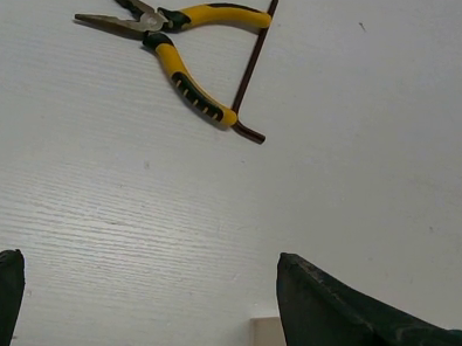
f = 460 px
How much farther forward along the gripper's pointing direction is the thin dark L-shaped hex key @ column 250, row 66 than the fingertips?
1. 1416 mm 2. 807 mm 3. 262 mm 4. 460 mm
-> 3. 262 mm
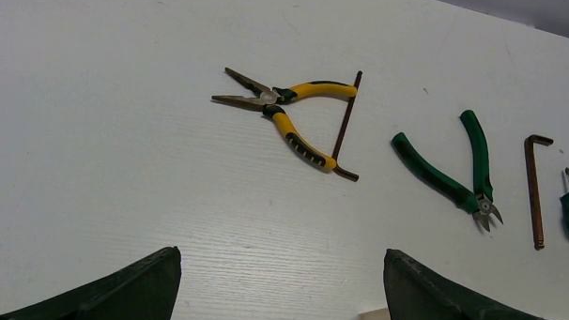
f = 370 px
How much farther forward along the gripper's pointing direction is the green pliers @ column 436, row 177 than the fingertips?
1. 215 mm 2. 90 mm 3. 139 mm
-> 1. 215 mm
